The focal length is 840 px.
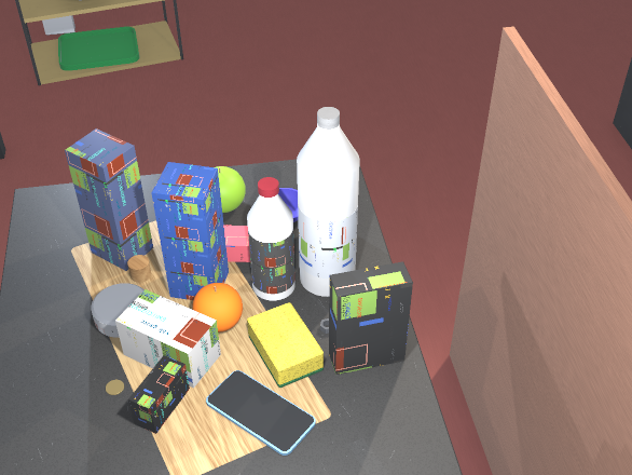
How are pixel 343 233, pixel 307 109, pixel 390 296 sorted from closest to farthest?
pixel 390 296 < pixel 343 233 < pixel 307 109

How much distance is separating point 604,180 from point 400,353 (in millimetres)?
369

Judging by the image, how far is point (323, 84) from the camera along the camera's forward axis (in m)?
2.94

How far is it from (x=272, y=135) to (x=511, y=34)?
4.496 ft

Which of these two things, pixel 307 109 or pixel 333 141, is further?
pixel 307 109

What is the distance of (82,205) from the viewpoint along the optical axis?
1.30 m

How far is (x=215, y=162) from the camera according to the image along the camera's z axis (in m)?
2.62

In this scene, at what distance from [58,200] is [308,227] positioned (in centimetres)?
51.2

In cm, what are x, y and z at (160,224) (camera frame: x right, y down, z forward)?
(-22.2, -1.9, 120.1)

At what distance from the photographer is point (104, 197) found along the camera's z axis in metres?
1.25

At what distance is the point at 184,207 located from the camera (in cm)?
116.9

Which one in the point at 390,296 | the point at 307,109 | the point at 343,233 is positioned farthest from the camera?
the point at 307,109

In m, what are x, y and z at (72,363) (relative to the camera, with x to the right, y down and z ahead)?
(-0.350, 0.181, 1.213)

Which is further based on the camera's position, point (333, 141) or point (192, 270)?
point (192, 270)

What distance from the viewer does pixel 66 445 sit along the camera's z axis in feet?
3.65

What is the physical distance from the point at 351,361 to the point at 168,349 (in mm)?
253

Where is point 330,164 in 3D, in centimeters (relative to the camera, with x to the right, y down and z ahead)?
(2.0, -9.9, 114.2)

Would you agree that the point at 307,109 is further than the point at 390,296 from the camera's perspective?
Yes

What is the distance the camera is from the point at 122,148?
123.8 cm

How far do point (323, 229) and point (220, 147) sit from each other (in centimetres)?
152.7

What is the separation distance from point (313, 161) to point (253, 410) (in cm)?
34.7

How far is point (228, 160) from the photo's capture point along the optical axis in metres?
2.63

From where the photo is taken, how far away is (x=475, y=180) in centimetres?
255.2
